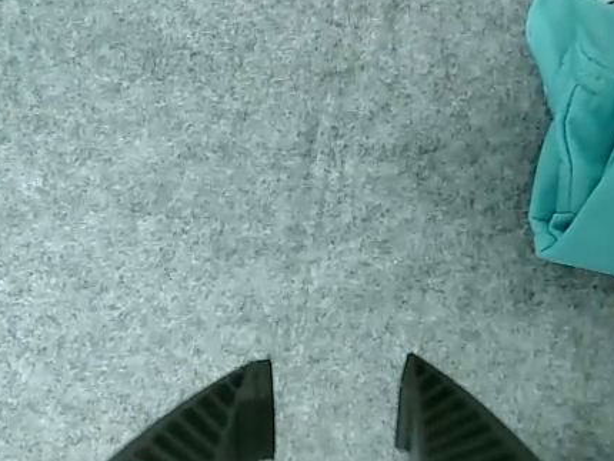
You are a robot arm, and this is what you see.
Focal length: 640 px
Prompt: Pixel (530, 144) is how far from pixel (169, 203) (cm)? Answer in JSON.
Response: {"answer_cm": 13.6}

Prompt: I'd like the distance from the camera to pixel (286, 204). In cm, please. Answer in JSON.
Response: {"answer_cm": 24.5}

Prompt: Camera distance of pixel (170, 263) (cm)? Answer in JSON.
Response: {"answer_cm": 25.1}

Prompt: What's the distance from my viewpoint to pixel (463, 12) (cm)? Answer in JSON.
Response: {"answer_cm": 23.6}

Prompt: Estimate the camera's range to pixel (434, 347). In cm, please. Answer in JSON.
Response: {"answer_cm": 23.7}

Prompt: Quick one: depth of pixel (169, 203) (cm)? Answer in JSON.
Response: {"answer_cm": 25.1}

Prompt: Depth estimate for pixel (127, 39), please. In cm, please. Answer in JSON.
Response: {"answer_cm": 25.4}

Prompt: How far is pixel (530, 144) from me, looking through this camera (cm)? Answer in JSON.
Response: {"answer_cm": 23.4}

